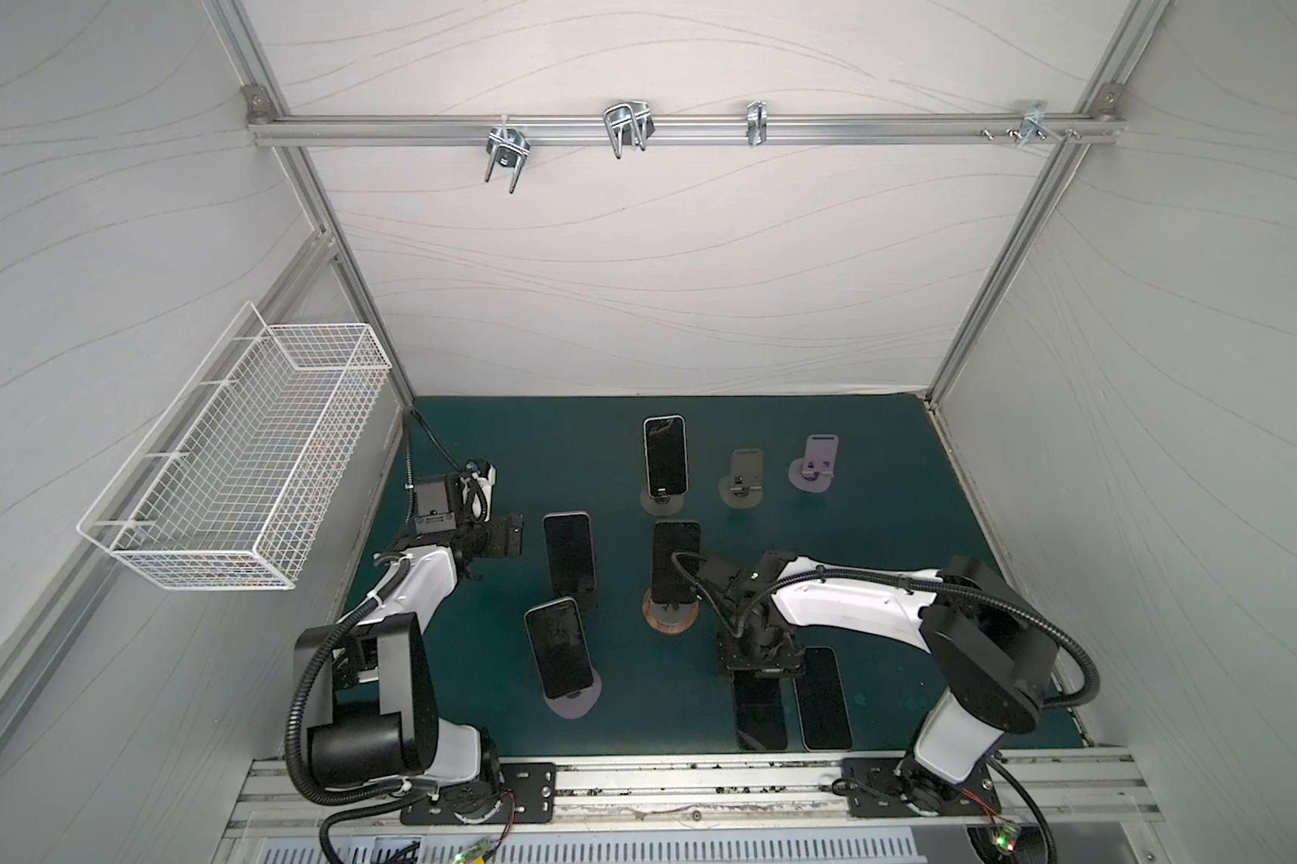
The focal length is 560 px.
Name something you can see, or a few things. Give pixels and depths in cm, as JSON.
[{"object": "phone from grey stand", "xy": [817, 681], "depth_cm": 83.8}, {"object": "white wire basket", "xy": [240, 478], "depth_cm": 70.4}, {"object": "phone on wooden stand", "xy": [676, 551], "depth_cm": 79.6}, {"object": "pink phone on black stand", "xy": [572, 570], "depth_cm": 86.9}, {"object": "grey round phone stand", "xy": [741, 487], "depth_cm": 103.9}, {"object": "metal clamp on crossbar", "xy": [510, 147], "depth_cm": 82.0}]
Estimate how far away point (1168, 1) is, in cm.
72.3
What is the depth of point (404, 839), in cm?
73.2
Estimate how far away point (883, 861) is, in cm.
71.1
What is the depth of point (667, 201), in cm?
93.0
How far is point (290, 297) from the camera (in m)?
0.827
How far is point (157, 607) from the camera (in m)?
0.634
